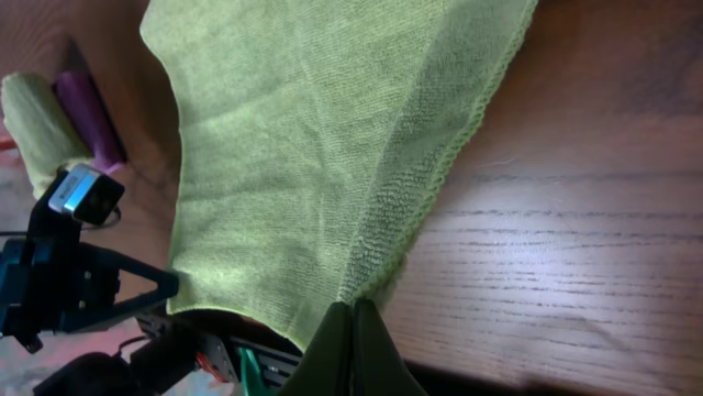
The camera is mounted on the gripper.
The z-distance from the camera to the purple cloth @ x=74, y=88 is 410 mm.
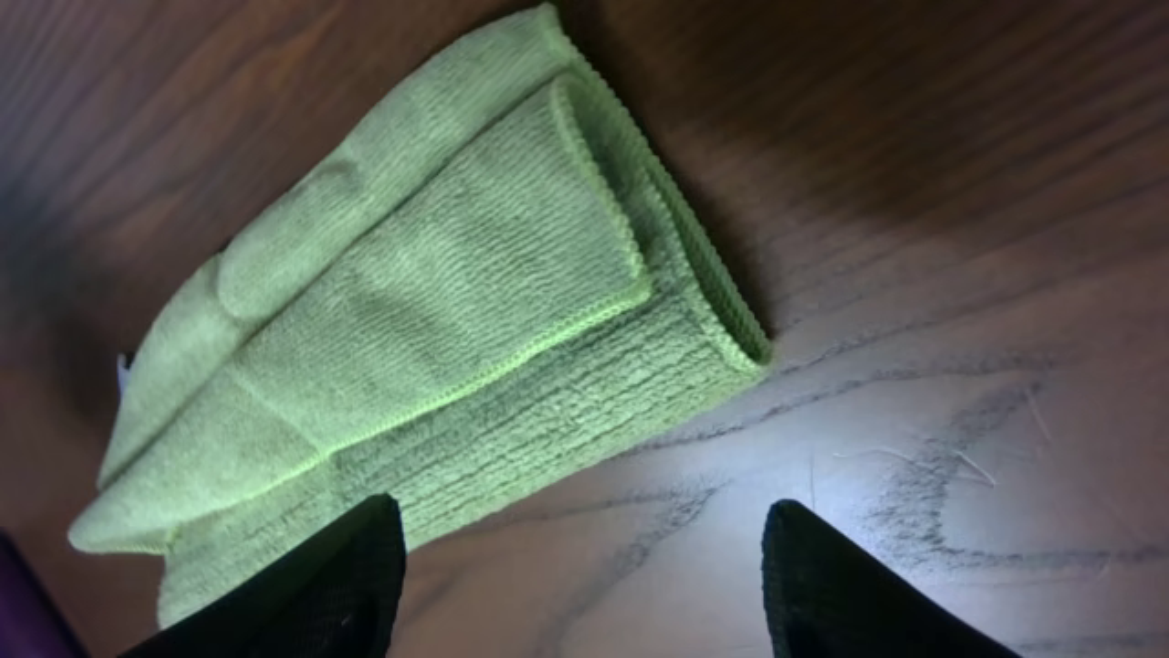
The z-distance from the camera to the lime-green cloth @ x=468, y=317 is 160 mm.
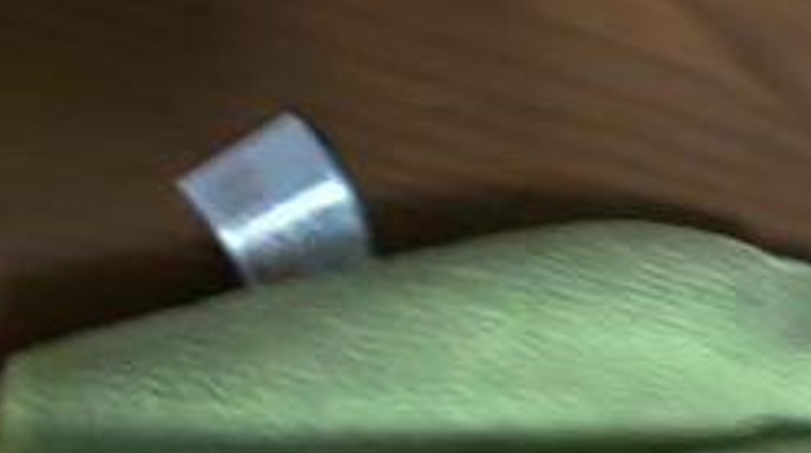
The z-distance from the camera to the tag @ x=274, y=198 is 170 mm.
